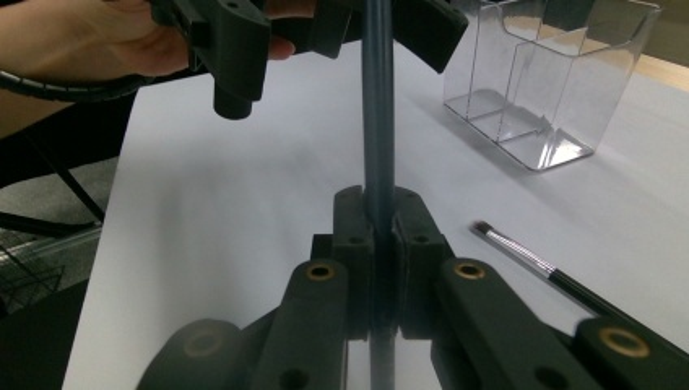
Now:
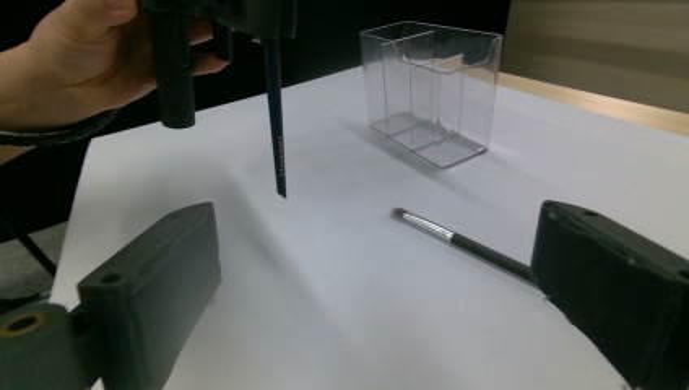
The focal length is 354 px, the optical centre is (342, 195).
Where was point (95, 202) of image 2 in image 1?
[140, 162]
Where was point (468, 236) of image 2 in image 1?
[573, 276]
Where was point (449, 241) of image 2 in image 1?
[547, 277]
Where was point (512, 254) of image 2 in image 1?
[631, 307]
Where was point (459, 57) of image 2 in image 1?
[581, 31]
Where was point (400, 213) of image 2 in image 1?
[484, 229]
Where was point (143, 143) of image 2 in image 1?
[191, 99]
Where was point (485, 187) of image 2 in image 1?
[591, 205]
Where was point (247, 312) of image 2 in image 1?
hidden
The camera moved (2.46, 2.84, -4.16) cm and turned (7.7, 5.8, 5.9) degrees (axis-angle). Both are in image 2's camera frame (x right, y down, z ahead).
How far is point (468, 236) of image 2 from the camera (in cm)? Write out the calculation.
Same point in image 1: (573, 276)
Lens distortion: small
Without the rotation = (573, 276) rotated by (-7.7, -5.8, -5.9) degrees = (541, 299)
Disparity in x = 541 − 468 = 73 px
Pixels from centre = 541 − 342 = 199 px
Depth = (focal length × move right − pixels from centre × move ahead) / disparity = (354 × 2.46 − 199 × (-4.16)) / 73 = (870.84 − (-827.84)) / 73 = 1698.68 / 73 = 23.3 cm
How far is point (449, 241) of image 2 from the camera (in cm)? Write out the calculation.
Same point in image 1: (547, 277)
Lens distortion: small
Without the rotation = (547, 277) rotated by (-7.7, -5.8, -5.9) degrees = (517, 303)
Disparity in x = 517 − 449 = 68 px
Pixels from centre = 517 − 342 = 175 px
Depth = (focal length × move right − pixels from centre × move ahead) / disparity = (354 × 2.46 − 175 × (-4.16)) / 68 = (870.84 − (-728)) / 68 = 1598.84 / 68 = 23.5 cm
